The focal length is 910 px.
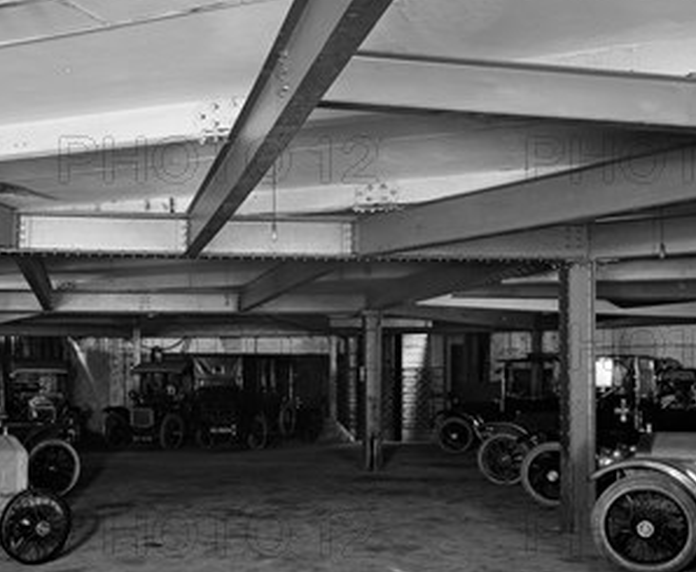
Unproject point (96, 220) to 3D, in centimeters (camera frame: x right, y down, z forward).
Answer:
(-225, -58, 805)

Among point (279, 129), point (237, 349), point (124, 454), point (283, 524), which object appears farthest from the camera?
point (237, 349)

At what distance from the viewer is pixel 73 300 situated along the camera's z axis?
522 inches

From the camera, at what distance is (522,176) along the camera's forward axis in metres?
7.39

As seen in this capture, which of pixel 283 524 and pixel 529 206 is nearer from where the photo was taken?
pixel 529 206

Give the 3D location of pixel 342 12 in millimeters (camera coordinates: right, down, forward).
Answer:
(-23, -852, 2903)

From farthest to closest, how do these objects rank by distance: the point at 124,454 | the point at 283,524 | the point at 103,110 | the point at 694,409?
the point at 124,454 → the point at 694,409 → the point at 283,524 → the point at 103,110

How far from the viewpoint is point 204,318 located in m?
18.1

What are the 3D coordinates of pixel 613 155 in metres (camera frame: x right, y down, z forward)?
(1.87, -0.92, 6.67)

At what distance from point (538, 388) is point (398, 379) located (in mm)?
6440

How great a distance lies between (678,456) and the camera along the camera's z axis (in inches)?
286

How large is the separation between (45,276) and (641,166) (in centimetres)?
692

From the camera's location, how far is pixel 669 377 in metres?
17.6

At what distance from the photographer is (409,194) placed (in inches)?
309

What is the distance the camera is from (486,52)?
4.79 m

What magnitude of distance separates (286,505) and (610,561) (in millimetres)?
4379

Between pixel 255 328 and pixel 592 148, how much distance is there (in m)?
14.5

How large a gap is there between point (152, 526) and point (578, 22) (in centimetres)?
665

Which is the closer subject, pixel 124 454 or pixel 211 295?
pixel 211 295

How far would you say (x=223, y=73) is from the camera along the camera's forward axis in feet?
16.9

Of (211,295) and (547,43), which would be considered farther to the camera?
(211,295)

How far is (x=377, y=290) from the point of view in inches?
543

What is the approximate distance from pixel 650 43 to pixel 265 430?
15772 mm
